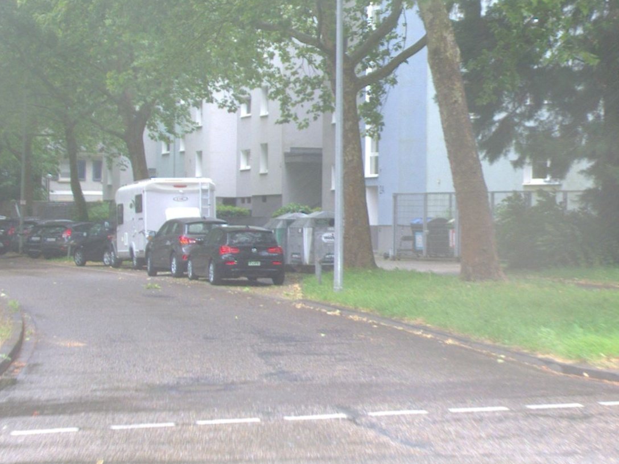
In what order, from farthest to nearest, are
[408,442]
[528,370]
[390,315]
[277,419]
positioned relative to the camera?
[390,315] > [528,370] > [277,419] > [408,442]

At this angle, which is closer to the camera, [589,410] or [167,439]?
[167,439]

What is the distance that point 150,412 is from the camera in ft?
46.3

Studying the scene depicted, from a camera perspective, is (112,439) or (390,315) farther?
(390,315)

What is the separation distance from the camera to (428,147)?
7135cm

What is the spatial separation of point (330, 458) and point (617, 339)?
755 centimetres

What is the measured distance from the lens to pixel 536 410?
15767mm

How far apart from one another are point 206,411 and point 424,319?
1183cm

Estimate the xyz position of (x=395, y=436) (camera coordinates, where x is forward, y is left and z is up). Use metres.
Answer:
(13.87, -0.61, -1.45)

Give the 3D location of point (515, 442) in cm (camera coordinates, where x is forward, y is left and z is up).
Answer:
(1341, -142, -145)

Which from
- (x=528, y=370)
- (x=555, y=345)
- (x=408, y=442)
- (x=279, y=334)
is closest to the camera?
(x=408, y=442)

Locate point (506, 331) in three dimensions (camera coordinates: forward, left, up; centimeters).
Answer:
(2305, -234, -117)

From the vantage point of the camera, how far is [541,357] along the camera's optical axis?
20909 millimetres

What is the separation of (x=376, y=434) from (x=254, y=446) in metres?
1.07

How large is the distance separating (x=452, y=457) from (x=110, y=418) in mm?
2722

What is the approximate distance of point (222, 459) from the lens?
12.9 m

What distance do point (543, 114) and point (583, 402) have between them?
38941 millimetres

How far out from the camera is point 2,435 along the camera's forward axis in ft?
46.7

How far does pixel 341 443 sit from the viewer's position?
1360cm

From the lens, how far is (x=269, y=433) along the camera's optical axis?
14.2 meters

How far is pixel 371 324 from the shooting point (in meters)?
27.3

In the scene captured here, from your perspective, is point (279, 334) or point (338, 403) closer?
point (338, 403)

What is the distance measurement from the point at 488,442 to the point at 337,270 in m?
27.7
